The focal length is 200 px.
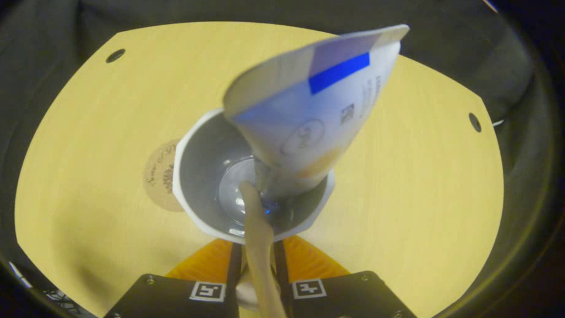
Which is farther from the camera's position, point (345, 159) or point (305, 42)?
point (305, 42)

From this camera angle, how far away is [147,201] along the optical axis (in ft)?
0.578

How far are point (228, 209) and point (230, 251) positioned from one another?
48 millimetres

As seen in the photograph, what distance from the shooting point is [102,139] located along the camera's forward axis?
0.192 metres

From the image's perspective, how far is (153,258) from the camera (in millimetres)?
153

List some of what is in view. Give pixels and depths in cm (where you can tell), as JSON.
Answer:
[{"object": "cup", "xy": [193, 169], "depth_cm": 10.2}, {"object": "coaster", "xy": [159, 174], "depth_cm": 18.9}, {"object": "toothpaste tube", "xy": [313, 106]}, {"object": "toothbrush", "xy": [261, 267]}]

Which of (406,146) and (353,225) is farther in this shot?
(406,146)

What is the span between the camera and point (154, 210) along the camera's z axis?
0.570 feet

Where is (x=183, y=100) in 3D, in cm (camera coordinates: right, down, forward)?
(-13.1, -8.9, 23.1)

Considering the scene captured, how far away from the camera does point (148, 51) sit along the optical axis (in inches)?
10.63

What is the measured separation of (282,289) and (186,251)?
0.144m

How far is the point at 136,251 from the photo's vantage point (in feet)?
0.497

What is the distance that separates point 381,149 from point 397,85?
0.516 feet

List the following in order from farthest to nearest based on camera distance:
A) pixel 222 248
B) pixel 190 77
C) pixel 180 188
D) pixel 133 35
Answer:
pixel 133 35 → pixel 190 77 → pixel 222 248 → pixel 180 188

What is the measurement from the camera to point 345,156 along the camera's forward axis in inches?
8.74

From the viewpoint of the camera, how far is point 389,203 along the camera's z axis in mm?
204

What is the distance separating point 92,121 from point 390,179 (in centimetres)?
43.8

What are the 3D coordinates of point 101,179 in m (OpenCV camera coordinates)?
(-0.228, 0.035, 0.172)
